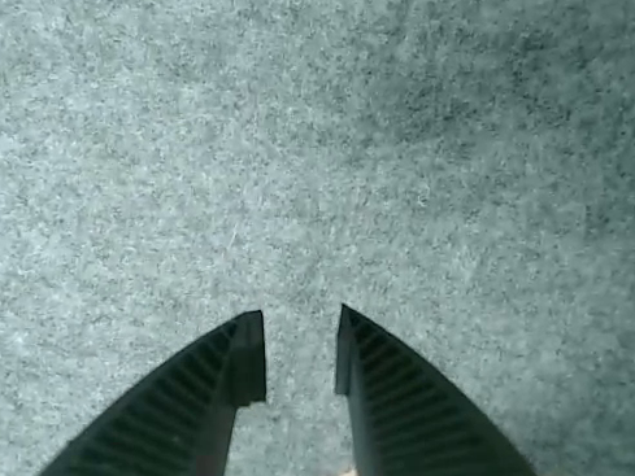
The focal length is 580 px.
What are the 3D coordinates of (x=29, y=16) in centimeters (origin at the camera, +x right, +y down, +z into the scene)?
(-9.3, -7.2, 18.6)

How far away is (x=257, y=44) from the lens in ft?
0.618

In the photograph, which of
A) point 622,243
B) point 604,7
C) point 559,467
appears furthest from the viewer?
point 559,467

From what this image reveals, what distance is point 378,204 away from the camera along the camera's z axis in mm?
204

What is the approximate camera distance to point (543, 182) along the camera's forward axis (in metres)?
0.201

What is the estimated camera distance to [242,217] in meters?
0.205

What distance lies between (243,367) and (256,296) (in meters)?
0.094

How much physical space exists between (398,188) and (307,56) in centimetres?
5.4

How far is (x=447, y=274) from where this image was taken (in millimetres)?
211

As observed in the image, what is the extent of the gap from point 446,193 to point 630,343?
0.290 feet

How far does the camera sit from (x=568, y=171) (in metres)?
0.200

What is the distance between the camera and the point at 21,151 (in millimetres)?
199

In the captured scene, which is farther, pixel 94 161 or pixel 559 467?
pixel 559 467

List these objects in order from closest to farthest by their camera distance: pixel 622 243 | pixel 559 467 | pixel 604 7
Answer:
pixel 604 7, pixel 622 243, pixel 559 467

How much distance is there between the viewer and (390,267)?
21.0 cm

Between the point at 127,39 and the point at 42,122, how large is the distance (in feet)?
0.136

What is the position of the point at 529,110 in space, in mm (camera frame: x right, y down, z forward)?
(69, -42, 194)

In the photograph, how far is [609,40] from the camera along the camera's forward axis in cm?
18.8

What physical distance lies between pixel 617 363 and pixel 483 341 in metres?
0.050

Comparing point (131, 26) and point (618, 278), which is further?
point (618, 278)

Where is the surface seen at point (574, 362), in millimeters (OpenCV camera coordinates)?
(94, 46, 220)

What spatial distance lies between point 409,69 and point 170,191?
0.297ft
